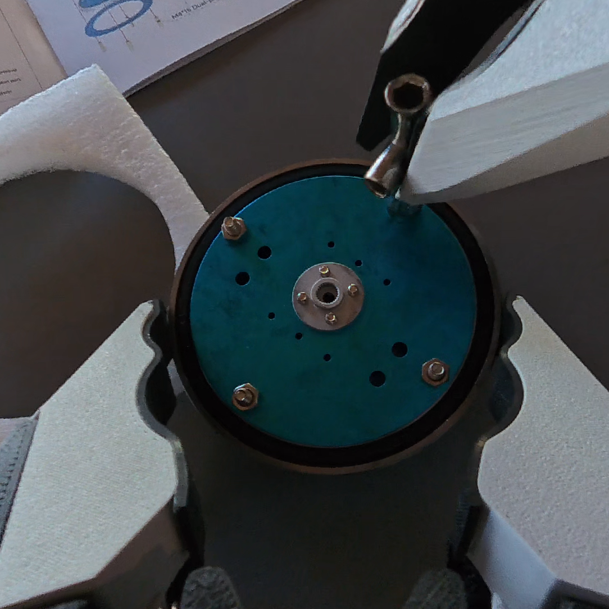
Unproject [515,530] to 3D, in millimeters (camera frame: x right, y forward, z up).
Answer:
(31, 62, -33)

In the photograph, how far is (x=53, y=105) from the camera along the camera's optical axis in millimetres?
171

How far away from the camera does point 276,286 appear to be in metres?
0.131

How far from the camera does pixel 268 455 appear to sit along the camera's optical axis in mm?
116

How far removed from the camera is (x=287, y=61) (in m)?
0.195

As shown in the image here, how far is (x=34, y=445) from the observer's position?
0.083m

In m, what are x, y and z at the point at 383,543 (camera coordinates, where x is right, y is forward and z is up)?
(0.024, 0.126, -0.071)

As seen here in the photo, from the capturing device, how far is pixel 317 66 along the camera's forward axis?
0.192 m

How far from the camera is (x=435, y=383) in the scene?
4.53 inches

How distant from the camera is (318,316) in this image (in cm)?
12.5

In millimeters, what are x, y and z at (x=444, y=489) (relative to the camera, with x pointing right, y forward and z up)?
(42, 129, -56)

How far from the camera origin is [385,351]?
0.396ft

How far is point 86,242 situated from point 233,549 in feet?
0.398
